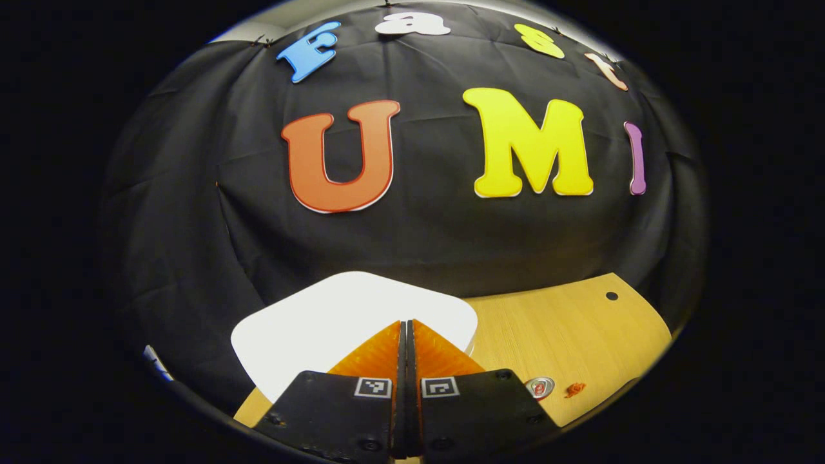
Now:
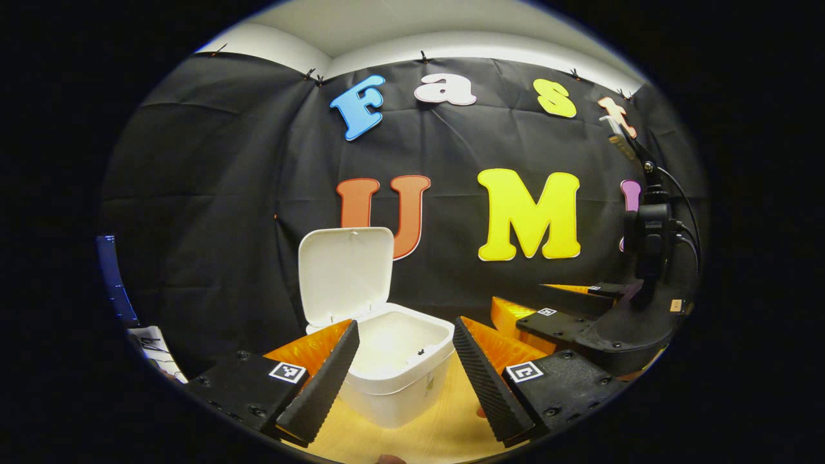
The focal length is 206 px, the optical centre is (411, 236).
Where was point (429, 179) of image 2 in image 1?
[398, 103]
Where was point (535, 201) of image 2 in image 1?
[538, 125]
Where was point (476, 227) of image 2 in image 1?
[468, 155]
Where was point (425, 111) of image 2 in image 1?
[388, 41]
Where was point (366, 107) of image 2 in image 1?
[317, 49]
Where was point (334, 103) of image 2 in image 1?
[281, 55]
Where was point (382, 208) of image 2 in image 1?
[339, 144]
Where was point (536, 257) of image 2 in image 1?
[546, 193]
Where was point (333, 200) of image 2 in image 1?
[279, 148]
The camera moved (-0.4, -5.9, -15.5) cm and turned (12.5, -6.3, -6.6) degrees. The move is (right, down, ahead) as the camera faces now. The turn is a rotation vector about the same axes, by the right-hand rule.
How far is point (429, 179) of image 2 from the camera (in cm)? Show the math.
Same point in image 1: (398, 103)
Lens distortion: too large to triangulate
Estimated depth ≈ 59.2 cm
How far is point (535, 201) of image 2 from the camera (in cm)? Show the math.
Same point in image 1: (538, 125)
Lens distortion: too large to triangulate
Estimated depth ≈ 51.8 cm
